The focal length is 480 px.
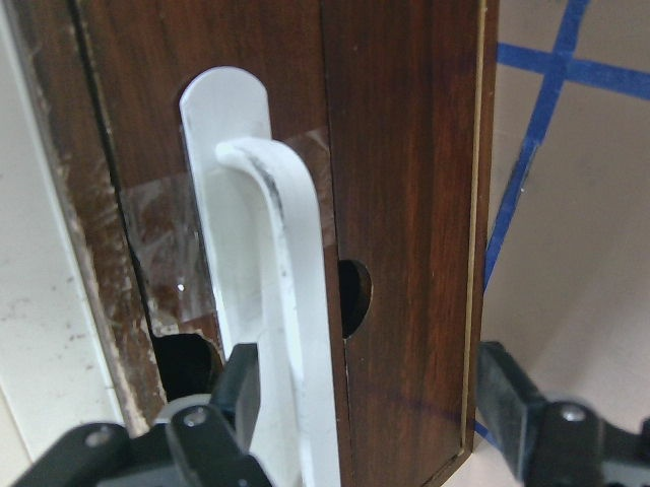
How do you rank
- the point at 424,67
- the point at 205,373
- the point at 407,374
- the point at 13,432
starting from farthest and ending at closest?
the point at 407,374 → the point at 424,67 → the point at 205,373 → the point at 13,432

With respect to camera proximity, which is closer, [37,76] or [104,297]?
[37,76]

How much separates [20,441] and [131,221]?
0.072m

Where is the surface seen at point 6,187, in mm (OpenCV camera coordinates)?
(-83, -14, 120)

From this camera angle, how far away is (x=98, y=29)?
0.394ft

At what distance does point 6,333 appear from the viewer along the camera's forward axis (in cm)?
12.9

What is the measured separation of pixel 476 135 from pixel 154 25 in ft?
0.549

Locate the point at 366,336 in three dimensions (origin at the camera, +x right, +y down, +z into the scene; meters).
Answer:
(0.016, 0.045, 0.224)

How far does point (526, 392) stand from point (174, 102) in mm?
122

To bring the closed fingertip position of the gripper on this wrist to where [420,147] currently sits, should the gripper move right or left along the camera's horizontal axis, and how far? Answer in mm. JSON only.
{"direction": "right", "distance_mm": 29}

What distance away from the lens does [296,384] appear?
0.153m

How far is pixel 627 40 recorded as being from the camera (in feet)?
0.636

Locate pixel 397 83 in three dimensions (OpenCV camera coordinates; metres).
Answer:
(0.027, -0.066, 0.198)

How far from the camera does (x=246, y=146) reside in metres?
0.139

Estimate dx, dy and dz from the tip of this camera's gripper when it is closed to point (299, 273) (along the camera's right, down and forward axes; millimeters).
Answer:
(-21, -29, -21)

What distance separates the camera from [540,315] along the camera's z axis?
0.264 metres

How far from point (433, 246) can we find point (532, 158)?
6.6 cm

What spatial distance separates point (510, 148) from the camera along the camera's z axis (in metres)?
0.246

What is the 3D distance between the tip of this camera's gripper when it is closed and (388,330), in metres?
0.077

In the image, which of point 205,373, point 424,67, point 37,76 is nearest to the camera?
point 37,76

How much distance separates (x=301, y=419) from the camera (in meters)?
0.158

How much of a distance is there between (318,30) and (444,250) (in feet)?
0.430

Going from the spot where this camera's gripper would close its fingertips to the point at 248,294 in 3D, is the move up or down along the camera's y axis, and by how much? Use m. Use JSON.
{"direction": "up", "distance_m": 0.020}

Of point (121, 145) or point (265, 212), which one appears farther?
point (265, 212)

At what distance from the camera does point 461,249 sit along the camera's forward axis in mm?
259

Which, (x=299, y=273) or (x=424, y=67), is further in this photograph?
(x=424, y=67)

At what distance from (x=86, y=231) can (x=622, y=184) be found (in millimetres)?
215
